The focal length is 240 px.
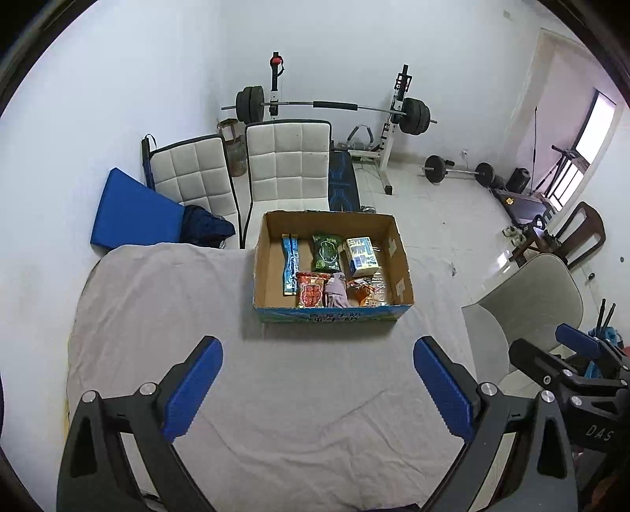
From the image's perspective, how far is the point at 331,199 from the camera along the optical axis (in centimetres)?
162.1

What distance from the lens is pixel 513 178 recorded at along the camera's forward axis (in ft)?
7.091

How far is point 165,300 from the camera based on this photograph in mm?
535

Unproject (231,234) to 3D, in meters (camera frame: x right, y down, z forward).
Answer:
(-0.392, -0.150, 1.060)

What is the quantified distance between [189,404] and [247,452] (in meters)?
0.443

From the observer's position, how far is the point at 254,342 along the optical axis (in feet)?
1.661

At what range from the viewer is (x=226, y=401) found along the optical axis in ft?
1.395

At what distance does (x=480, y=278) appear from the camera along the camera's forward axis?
151.3 centimetres

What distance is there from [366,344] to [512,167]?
124.94 inches

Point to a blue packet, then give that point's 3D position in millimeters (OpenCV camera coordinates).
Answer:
(290, 258), at (-66, -23, 605)

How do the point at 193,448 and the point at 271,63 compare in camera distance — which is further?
the point at 271,63

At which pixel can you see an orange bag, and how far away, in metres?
(368,295), 0.530 metres

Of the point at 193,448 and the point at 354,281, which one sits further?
the point at 354,281

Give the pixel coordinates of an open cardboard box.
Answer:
(267, 276)

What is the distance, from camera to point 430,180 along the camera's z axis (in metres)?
2.106

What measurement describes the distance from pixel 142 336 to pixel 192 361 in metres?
0.562

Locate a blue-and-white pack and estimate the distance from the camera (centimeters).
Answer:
[360,256], 58.2 centimeters

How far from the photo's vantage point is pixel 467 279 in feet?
4.910

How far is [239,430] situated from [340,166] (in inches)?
71.25

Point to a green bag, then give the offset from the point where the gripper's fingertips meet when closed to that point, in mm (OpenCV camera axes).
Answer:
(326, 252), offset (24, -71, 465)

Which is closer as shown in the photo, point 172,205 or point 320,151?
point 172,205

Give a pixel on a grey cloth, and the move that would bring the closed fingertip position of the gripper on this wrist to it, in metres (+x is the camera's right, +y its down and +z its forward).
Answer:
(197, 315), offset (-0.290, 0.082, 0.396)

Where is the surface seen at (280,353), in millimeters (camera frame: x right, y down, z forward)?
(-78, 186, 498)
